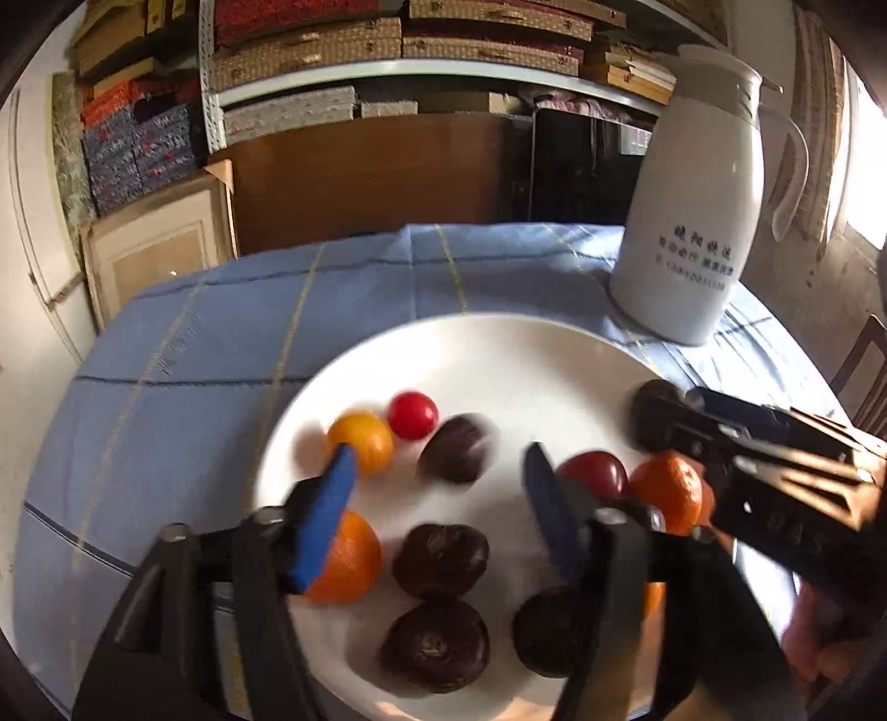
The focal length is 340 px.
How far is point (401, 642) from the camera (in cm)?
9.8
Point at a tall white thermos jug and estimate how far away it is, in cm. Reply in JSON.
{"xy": [693, 221], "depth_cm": 21.3}
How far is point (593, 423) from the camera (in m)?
0.208
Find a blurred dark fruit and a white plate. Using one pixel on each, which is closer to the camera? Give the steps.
Blurred dark fruit: pixel (454, 450), depth ≈ 14.9 cm
White plate: pixel (499, 344), depth ≈ 23.9 cm
Comparison: 14.9 < 23.9
Answer: blurred dark fruit
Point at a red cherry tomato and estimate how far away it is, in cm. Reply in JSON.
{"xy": [412, 414], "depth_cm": 18.3}
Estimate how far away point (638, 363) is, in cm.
20.9
